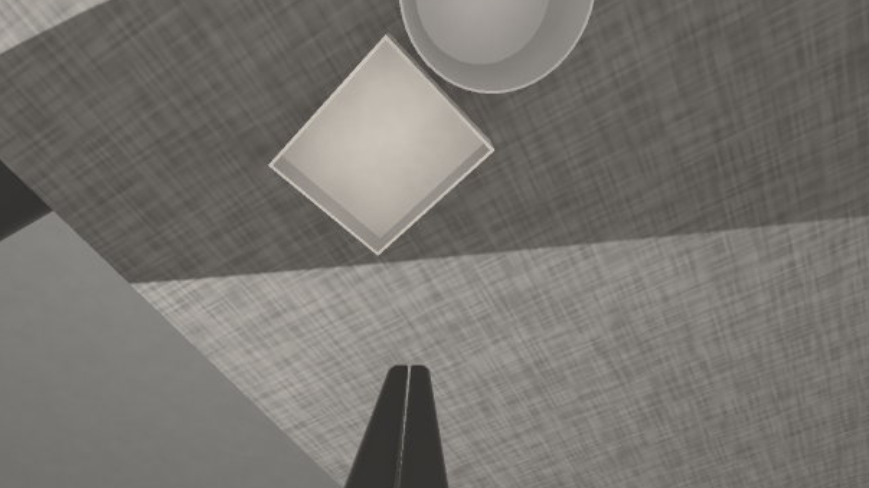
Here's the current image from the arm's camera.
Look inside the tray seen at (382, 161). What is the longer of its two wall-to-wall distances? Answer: 0.099 meters
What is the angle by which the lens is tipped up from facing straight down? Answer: 29°
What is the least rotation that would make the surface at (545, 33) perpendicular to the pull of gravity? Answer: 80°
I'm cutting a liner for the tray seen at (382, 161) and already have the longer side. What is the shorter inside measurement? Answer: 0.085 meters
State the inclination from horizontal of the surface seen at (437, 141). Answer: 0°
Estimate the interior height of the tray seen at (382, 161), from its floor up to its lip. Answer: 0.019 meters
